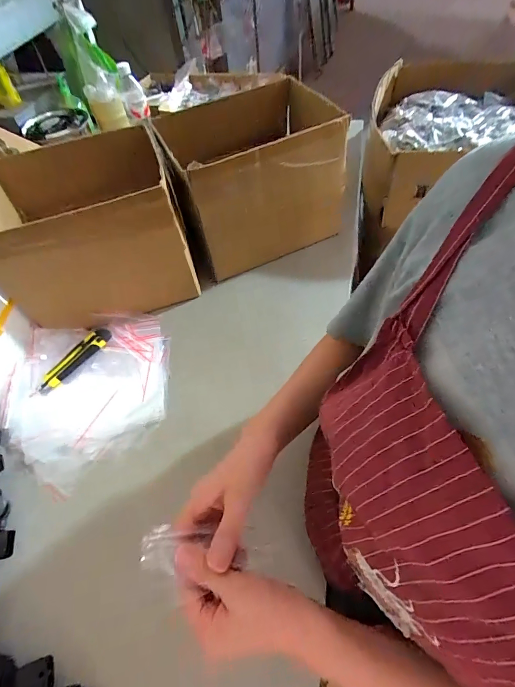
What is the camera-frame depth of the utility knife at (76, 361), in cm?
65.4
